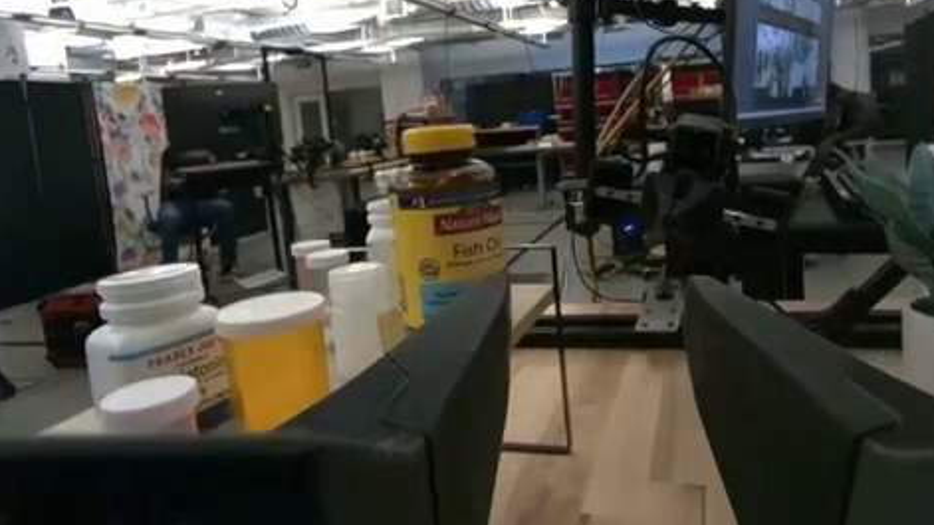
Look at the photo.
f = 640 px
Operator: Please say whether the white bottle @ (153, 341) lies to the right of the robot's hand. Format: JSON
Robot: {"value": false}
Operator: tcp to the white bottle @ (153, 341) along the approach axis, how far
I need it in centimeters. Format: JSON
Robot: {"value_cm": 12.9}
